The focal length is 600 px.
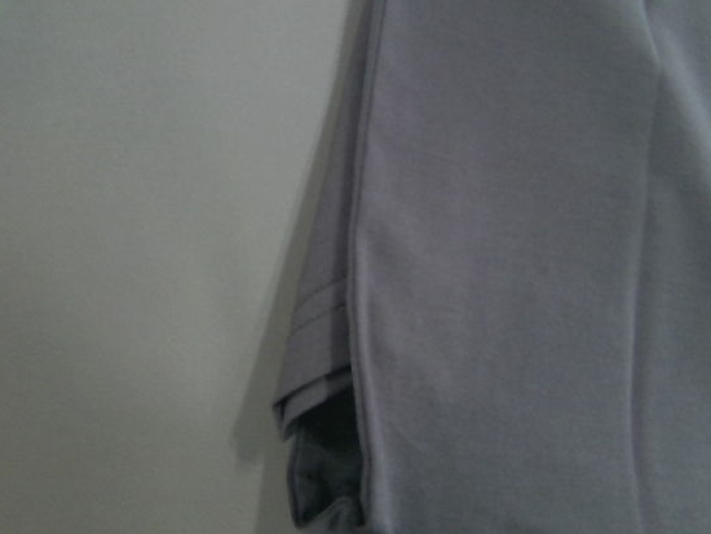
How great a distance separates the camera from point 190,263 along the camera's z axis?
0.600 feet

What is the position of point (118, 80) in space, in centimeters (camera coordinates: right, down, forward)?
(-7.4, -5.8, 18.5)

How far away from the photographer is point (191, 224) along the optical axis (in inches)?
7.25

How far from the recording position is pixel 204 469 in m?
0.18

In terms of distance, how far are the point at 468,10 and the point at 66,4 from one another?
5.42 inches

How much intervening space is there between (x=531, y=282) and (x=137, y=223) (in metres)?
0.13

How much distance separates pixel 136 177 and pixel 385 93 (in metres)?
0.09

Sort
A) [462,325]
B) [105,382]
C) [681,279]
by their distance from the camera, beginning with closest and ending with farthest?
[105,382] → [462,325] → [681,279]

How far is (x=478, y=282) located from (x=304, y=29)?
0.10 meters

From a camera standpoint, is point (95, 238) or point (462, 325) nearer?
point (95, 238)

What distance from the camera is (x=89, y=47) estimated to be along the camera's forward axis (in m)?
0.18

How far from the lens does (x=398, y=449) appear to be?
0.19 meters

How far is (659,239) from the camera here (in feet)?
0.75

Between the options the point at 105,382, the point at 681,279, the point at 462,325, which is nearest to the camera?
the point at 105,382

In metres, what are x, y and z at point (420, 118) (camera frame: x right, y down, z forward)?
(0.023, -0.053, 0.212)

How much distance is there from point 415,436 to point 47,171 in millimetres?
138

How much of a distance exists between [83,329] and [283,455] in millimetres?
70

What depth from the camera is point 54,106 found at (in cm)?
17.9

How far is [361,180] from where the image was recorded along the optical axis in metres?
0.20

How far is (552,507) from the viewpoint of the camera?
19.6 centimetres

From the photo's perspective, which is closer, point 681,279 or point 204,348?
point 204,348

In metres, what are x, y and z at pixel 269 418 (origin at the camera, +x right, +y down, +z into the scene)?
(-0.026, 0.046, 0.182)

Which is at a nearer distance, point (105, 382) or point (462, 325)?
point (105, 382)
